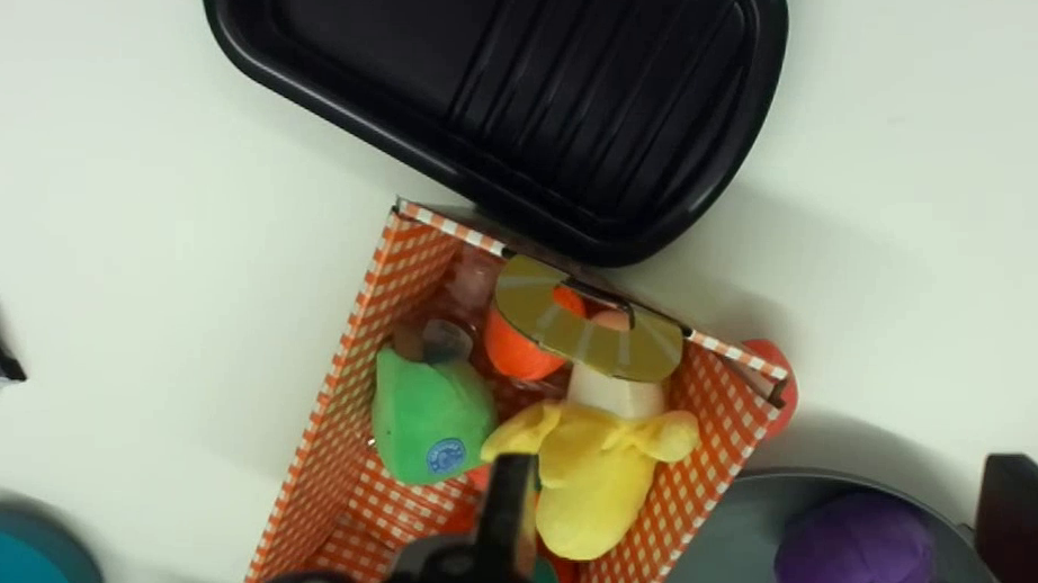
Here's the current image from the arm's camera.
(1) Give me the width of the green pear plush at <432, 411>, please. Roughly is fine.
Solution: approx. 2 inches
